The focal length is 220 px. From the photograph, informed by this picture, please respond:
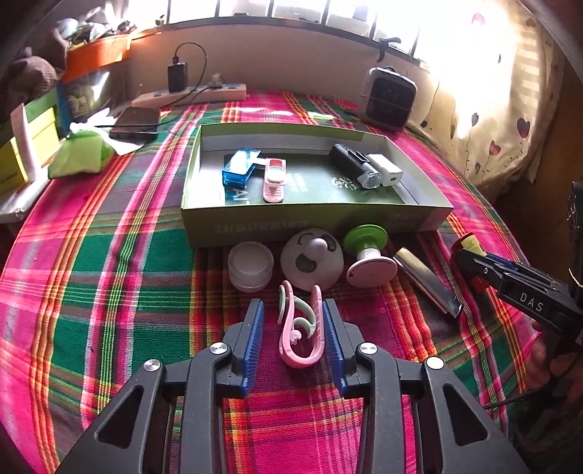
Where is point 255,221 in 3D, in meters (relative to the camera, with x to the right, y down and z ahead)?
(-0.022, -0.016, 0.137)

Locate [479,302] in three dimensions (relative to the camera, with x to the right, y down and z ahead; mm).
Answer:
(182, 53, 155)

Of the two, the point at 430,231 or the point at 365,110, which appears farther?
the point at 365,110

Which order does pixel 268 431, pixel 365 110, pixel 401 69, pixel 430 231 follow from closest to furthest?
pixel 268 431
pixel 430 231
pixel 365 110
pixel 401 69

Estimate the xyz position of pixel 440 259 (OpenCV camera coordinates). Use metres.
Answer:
(0.145, 0.011, 0.182)

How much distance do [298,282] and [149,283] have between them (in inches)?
3.85

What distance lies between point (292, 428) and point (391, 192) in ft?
0.79

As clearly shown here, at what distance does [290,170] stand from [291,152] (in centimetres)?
4.0

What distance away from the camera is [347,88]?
1.634 ft

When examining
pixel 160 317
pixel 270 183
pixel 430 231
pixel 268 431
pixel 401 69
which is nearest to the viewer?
pixel 268 431

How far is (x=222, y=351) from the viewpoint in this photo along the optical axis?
0.245ft

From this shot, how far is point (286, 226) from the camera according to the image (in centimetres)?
14.7

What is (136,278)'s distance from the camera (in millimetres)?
125

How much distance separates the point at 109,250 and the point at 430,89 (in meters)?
0.80

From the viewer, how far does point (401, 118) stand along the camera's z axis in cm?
37.7

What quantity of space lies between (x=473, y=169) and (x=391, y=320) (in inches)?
24.02

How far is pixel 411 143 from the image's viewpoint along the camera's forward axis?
395 mm

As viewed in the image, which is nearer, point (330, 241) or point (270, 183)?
point (330, 241)

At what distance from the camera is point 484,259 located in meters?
0.14

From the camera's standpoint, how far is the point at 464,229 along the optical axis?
22.5 centimetres

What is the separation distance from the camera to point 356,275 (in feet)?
0.45

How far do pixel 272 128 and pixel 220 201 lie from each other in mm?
115
